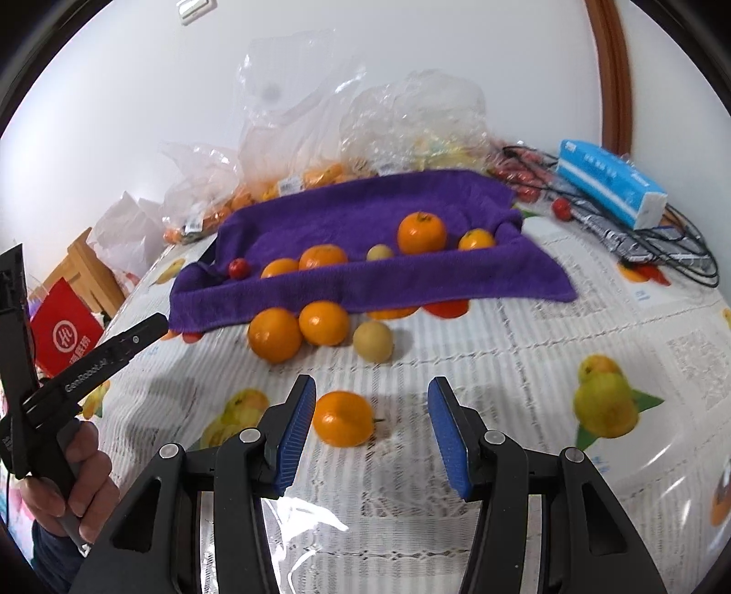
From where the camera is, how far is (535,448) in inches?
4.68

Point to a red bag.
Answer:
[63,333]

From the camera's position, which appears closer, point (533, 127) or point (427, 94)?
point (427, 94)

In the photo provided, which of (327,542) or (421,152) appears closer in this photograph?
(327,542)

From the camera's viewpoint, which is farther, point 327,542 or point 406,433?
point 406,433

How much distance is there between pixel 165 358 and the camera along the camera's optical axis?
0.749 ft

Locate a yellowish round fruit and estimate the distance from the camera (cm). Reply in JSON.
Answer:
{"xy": [373, 341], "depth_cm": 17.4}

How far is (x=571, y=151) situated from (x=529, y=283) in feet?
0.83

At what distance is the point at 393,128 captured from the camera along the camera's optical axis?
31.2 cm

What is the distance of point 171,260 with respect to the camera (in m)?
0.41

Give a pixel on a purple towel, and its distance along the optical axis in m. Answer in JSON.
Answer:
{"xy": [365, 205], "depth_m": 0.355}

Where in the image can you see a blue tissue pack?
(607,182)

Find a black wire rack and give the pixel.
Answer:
[662, 246]

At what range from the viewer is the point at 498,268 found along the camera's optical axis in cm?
19.1

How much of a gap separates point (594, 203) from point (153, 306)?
0.61 meters

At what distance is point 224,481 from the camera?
0.05 m

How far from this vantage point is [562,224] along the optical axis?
10.30 inches

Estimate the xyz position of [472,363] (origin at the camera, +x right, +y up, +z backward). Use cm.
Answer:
(6.5, -3.3, -17.0)

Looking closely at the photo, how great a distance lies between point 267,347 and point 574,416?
0.20 m

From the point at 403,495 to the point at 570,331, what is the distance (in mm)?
158

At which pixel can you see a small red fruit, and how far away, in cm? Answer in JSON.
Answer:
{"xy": [238, 267], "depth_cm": 27.8}

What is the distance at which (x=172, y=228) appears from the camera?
0.40 m

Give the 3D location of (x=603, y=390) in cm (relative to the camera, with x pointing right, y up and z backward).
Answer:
(14.8, -5.1, -12.8)
